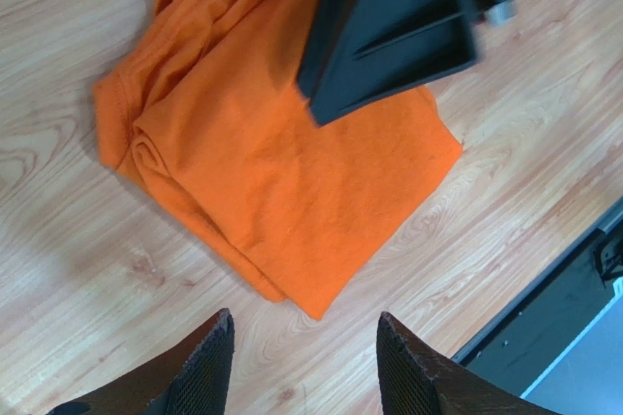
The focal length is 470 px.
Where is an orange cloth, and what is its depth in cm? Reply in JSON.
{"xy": [294, 194], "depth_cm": 31.6}
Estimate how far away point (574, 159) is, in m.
0.505
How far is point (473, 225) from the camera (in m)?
0.458
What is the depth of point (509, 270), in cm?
50.9
